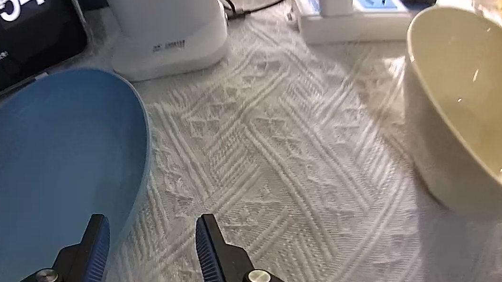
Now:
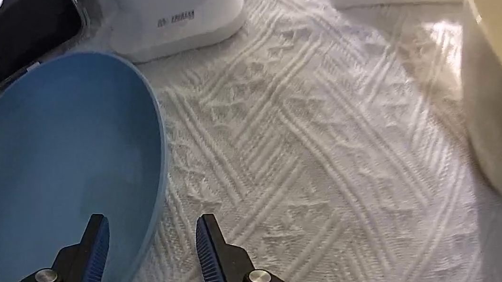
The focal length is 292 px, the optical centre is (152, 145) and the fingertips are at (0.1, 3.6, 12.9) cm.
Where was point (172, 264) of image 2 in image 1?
[149, 245]
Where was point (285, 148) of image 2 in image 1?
[248, 157]
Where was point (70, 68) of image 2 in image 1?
[73, 81]
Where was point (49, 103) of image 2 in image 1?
[53, 108]
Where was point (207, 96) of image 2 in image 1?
[188, 112]
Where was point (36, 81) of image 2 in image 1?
[42, 90]
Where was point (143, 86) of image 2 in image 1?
[136, 101]
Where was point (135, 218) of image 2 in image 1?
[121, 210]
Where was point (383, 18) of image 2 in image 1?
[347, 53]
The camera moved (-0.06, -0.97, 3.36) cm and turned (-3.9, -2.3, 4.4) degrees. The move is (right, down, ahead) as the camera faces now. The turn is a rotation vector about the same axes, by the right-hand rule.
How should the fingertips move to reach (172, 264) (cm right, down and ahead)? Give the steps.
In image 1: (149, 245)
Lens distortion: small
Corrected for the turn = (149, 245) rotated by (3.9, 2.3, -4.4) degrees = (167, 223)
Parallax in y = 223 - 264 = -41 px
Pixels from centre = 223 - 145 = 78 px
Depth = (focal length * move down - pixels from centre * move ahead) / parallax = (292 * (-0.97) - 78 * 3.36) / (-41) = (-283.24 - 262.08) / (-41) = -545.32 / (-41) = 13.3 cm
Right of the camera ≈ 1.0 cm
Down from the camera ≈ 5.8 cm
Offset = (right, down, depth) - fingertips = (1.0, 5.8, 13.3) - (0.1, 3.6, 12.9) = (0.9, 2.2, 0.4) cm
Between the fingers? no
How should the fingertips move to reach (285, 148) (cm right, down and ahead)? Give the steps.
In image 1: (248, 157)
Lens distortion: too large to triangulate
Depth ≈ 12.7 cm
Right of the camera ≈ 6.3 cm
Down from the camera ≈ 0.1 cm
Offset = (right, down, depth) - fingertips = (6.3, 0.1, 12.7) - (0.1, 3.6, 12.9) = (6.2, -3.5, -0.2) cm
Between the fingers? no
